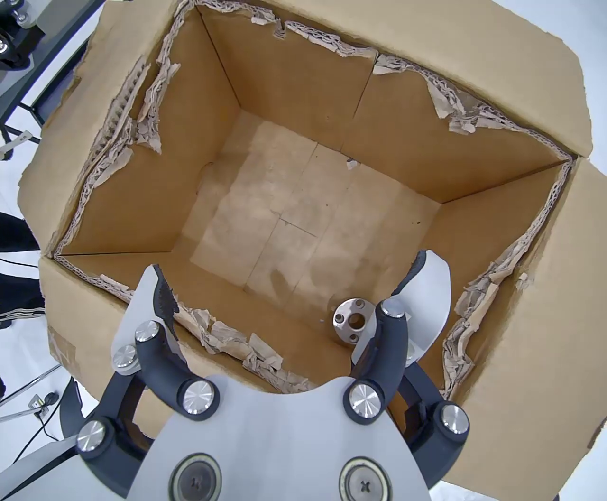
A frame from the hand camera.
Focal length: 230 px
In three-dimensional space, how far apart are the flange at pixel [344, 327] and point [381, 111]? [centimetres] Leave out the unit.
22.7
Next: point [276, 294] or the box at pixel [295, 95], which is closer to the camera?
box at pixel [295, 95]
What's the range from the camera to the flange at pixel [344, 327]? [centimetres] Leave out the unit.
27.1
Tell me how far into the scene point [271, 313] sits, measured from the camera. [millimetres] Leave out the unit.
274
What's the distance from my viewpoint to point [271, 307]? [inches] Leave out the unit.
11.7
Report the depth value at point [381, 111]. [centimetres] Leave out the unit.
17.8
